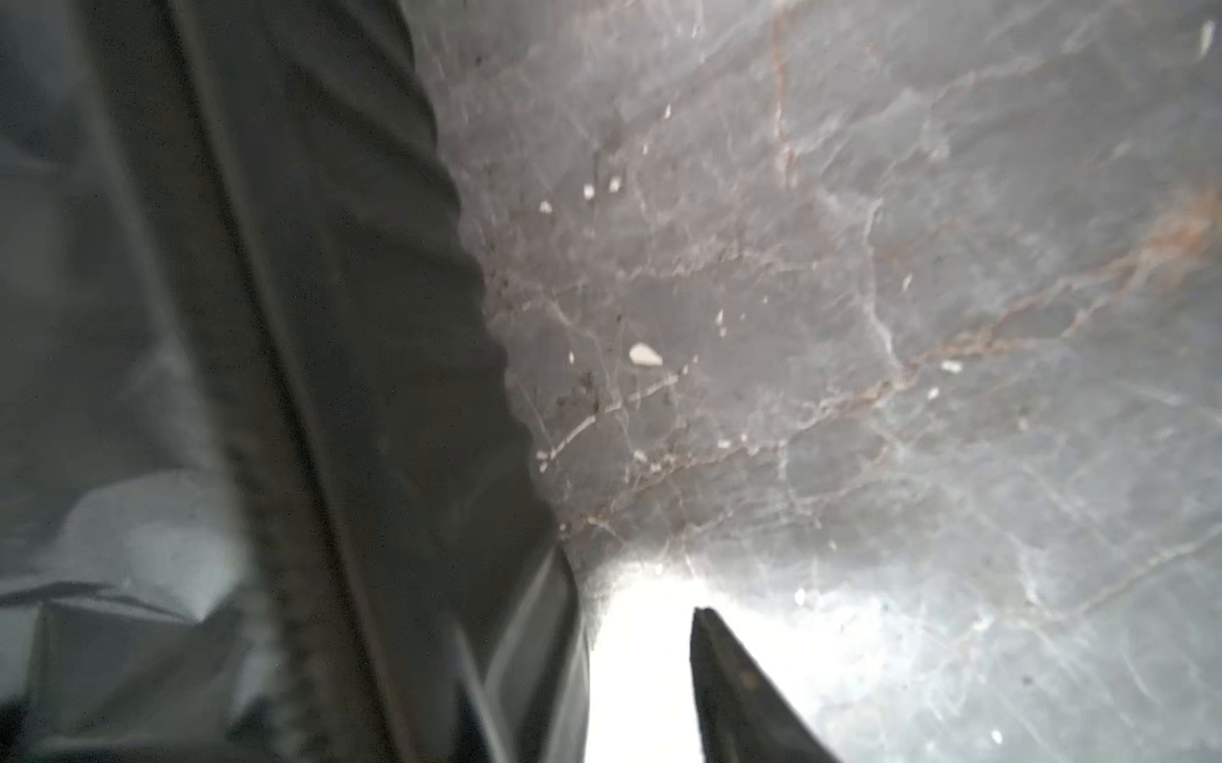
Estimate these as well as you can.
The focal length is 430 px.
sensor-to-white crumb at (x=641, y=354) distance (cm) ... 12.1
